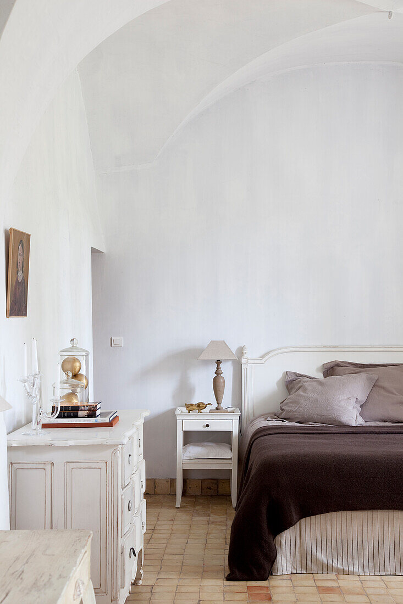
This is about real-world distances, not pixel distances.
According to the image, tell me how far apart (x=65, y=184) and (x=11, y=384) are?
1412 mm

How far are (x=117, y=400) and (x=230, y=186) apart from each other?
199 centimetres

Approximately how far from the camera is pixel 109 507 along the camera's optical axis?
7.17 ft

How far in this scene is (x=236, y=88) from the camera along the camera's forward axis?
4.39 metres

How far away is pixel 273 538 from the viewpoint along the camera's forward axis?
9.19 feet

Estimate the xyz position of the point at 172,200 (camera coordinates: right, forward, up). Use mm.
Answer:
(-241, 4398, 844)

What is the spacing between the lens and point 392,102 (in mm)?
4387

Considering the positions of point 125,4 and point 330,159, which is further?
point 330,159

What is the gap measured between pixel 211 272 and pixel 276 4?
1978mm

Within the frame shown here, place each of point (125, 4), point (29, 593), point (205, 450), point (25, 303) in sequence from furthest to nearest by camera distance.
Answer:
point (205, 450), point (25, 303), point (125, 4), point (29, 593)

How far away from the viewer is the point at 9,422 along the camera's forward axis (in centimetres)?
232

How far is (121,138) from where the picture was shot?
412 centimetres

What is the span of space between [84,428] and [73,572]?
1.24 meters

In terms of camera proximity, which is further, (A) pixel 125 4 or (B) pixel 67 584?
(A) pixel 125 4

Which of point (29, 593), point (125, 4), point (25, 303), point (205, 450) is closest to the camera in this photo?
point (29, 593)

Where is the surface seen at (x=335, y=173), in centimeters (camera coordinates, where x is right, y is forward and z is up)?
(110, 439, 107)

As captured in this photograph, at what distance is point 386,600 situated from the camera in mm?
2531

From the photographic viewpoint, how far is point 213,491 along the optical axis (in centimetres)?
423

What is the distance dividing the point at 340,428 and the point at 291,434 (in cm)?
36

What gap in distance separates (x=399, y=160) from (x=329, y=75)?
36.0 inches

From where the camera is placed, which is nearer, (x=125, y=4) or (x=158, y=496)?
(x=125, y=4)

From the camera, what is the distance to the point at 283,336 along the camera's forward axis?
14.3ft

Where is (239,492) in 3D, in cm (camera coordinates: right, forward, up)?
(25, 353, -127)
